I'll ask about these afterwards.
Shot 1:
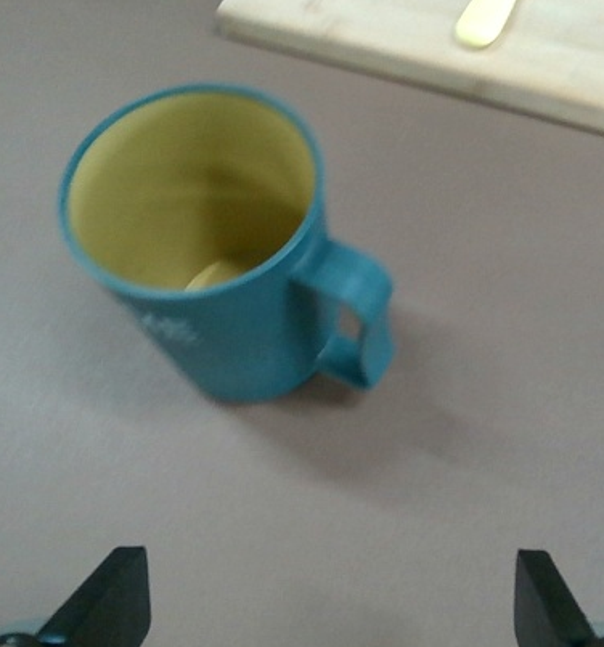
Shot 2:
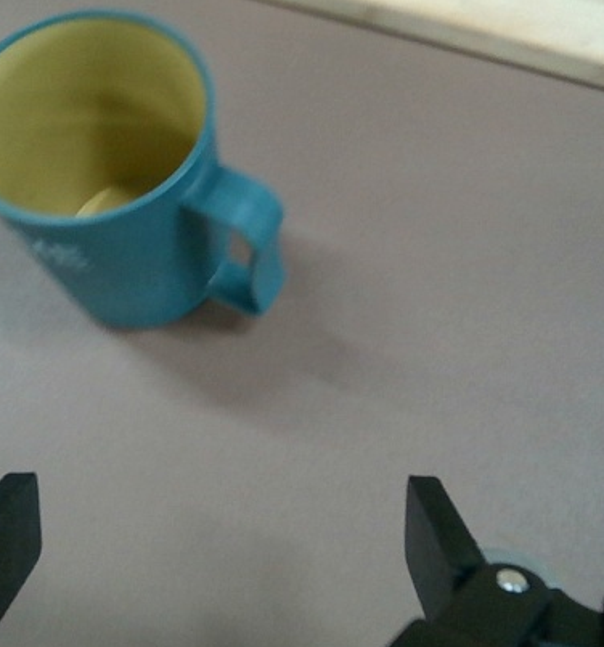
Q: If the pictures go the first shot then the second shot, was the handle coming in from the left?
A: no
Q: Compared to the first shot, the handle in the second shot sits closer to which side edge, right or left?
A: left
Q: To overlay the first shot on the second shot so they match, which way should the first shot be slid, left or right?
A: left
